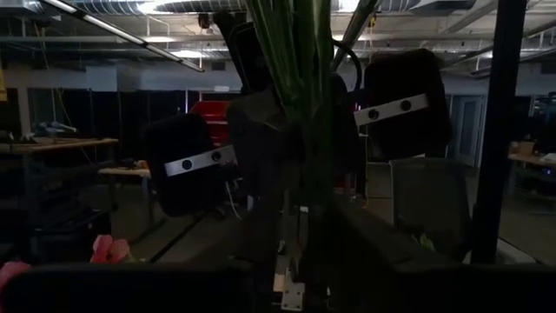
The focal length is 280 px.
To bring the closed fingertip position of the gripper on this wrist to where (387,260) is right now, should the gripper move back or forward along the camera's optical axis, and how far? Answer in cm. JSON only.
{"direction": "back", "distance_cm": 5.0}

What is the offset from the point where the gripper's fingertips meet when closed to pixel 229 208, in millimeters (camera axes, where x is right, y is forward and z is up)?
(-696, 3752, -653)

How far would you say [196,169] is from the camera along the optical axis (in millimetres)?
186

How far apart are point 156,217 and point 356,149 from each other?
12.744 ft

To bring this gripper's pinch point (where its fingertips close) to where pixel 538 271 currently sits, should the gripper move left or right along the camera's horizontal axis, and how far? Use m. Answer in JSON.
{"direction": "right", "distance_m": 0.022}

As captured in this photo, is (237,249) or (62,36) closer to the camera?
(237,249)

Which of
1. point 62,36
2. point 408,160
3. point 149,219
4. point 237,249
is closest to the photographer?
point 237,249

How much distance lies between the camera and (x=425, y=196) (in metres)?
1.43

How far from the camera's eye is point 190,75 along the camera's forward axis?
4.77m

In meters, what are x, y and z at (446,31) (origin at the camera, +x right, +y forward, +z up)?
(2.572, 4.305, 1.970)

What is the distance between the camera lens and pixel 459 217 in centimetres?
147.1

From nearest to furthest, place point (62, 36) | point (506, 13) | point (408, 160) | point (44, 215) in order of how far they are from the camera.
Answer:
point (506, 13)
point (408, 160)
point (44, 215)
point (62, 36)

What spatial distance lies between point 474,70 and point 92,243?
19.134ft

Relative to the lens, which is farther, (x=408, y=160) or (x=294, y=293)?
(x=408, y=160)

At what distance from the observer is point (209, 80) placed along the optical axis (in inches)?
189.99

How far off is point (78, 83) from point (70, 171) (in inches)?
78.77

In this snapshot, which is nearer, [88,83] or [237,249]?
[237,249]

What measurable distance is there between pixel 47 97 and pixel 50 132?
1.28 metres

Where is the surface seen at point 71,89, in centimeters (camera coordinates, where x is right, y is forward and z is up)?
(-329.6, 440.8, 110.9)

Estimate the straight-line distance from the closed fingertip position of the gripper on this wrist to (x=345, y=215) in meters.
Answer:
0.03

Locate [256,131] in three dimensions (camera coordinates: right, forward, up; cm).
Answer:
(-1.2, 15.0, 1.5)

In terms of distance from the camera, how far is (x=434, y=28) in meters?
4.30

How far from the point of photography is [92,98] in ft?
14.58

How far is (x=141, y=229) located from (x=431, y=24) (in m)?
5.00

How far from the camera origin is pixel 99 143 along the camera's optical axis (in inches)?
139.62

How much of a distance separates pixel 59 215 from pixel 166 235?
110.4 cm

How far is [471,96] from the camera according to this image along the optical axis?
4789 millimetres
